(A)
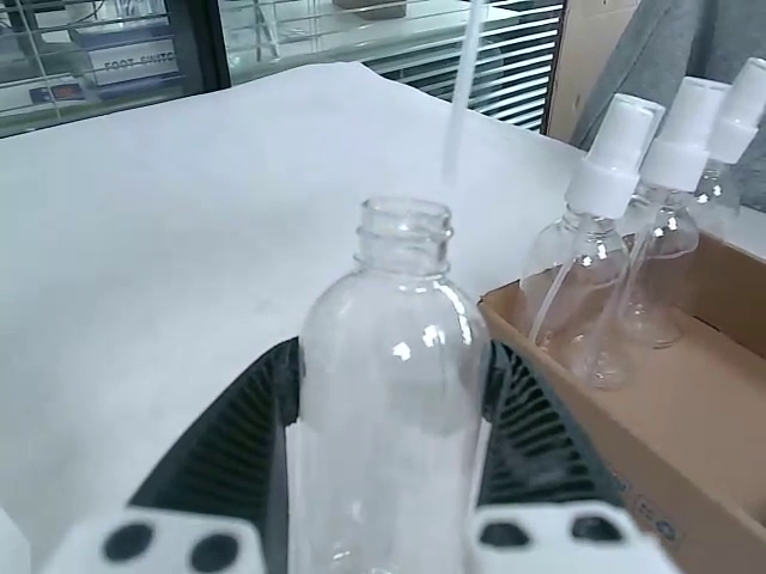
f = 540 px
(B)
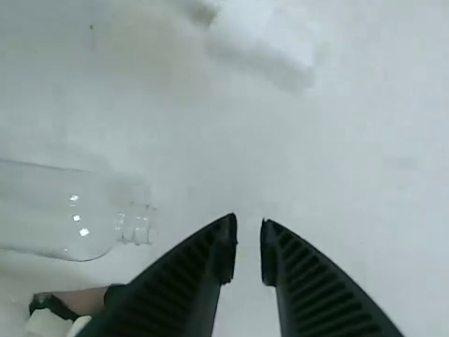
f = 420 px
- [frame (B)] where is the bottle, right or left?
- Left.
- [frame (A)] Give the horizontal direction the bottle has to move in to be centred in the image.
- Left.
